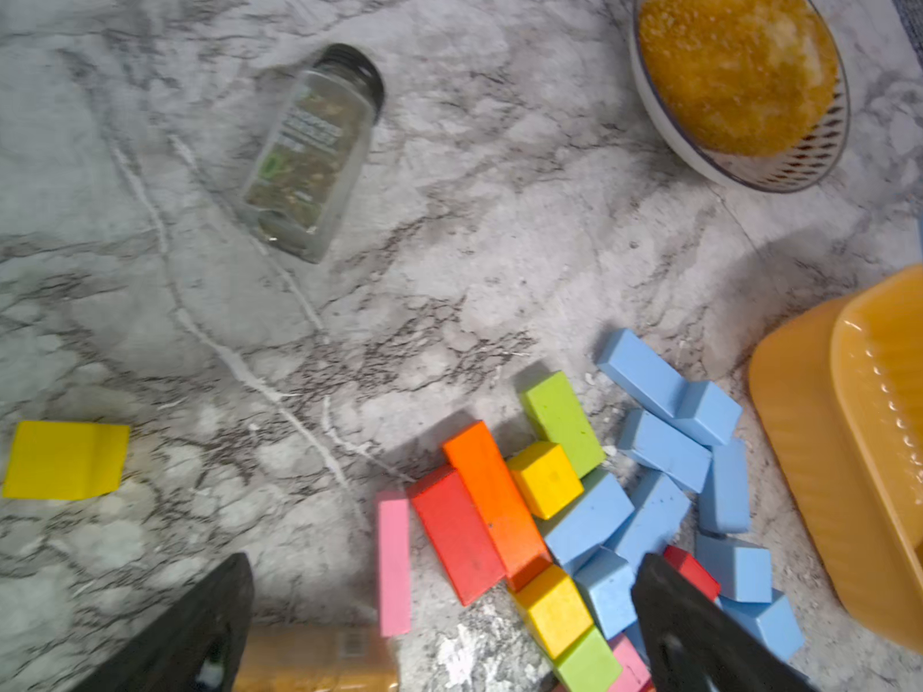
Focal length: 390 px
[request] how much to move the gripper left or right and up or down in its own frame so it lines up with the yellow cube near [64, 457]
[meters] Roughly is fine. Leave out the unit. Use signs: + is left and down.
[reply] [0.16, 0.02]
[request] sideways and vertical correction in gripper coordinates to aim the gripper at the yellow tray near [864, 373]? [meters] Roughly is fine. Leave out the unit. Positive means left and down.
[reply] [-0.35, 0.07]
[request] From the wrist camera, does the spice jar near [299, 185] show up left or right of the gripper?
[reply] left
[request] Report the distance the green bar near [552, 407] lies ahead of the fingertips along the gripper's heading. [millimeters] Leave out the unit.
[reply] 135
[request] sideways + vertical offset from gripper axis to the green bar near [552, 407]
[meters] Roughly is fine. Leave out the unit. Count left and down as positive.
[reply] [-0.07, 0.05]
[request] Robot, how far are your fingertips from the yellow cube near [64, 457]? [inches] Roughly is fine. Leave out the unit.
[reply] 7
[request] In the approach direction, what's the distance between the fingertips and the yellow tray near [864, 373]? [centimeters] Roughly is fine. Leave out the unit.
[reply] 22
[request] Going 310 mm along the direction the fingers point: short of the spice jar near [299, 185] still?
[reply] No
